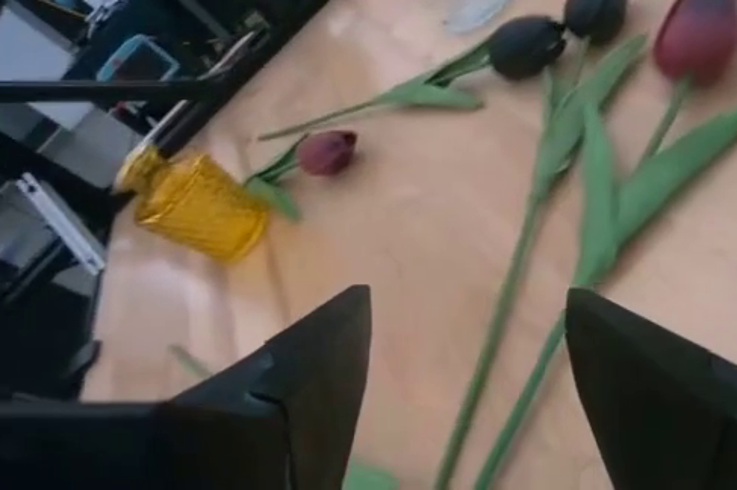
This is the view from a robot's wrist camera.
(1) how far ahead along the gripper direction is the red tulip at pixel (698, 38)
Solution: 12.7cm
(2) With a tolerance of 2.7cm, is the gripper pointed at the green stem at pixel (516, 269)?
Solution: no
(3) The red tulip at pixel (698, 38) - up or down from the gripper axis in the wrist image?
Solution: up
